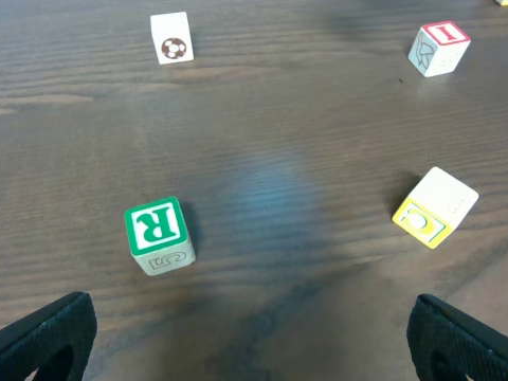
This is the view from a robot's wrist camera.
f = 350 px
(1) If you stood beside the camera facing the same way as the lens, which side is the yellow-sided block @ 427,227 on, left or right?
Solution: right
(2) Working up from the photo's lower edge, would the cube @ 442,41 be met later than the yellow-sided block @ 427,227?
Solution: yes
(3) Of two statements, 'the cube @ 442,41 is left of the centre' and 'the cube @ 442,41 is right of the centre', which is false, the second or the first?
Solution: the first
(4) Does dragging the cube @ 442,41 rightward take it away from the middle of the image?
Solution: yes
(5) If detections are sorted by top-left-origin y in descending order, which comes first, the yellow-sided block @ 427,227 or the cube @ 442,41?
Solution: the yellow-sided block
